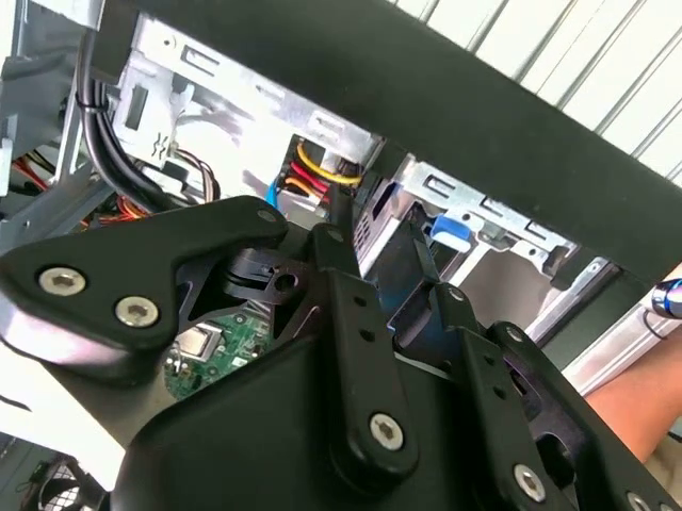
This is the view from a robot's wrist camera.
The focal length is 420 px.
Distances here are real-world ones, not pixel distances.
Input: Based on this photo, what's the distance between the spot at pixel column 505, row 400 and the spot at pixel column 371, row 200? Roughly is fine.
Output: It comes to 16 cm.
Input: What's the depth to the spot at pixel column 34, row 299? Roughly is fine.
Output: It's roughly 6 cm from the lens.
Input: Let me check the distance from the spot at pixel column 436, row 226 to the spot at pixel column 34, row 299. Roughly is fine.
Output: Around 14 cm, point to point.
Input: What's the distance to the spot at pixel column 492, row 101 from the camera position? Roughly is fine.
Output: It's roughly 13 cm from the lens.
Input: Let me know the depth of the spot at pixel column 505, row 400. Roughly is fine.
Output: Its depth is about 9 cm.
